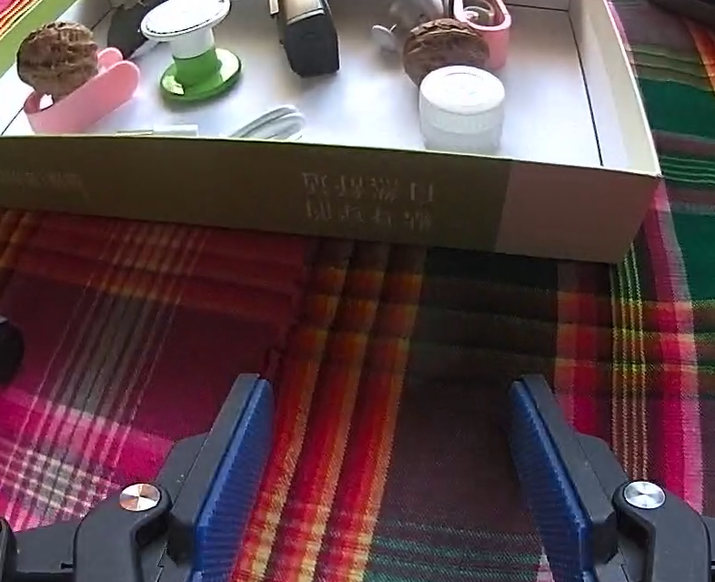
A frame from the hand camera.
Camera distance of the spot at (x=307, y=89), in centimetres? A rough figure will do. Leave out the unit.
20

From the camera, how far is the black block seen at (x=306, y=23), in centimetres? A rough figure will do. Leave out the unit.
18

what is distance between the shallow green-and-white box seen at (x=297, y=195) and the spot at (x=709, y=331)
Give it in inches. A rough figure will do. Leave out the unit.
5

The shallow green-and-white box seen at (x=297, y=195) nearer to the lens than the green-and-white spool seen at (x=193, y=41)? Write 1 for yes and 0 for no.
1

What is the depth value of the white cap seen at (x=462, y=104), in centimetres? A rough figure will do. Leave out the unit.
16

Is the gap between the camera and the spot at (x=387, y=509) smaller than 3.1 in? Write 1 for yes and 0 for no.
0

